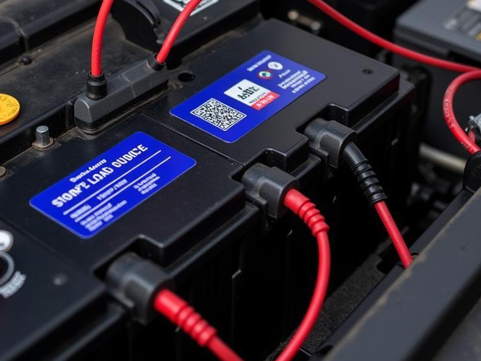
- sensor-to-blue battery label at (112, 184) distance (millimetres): 912
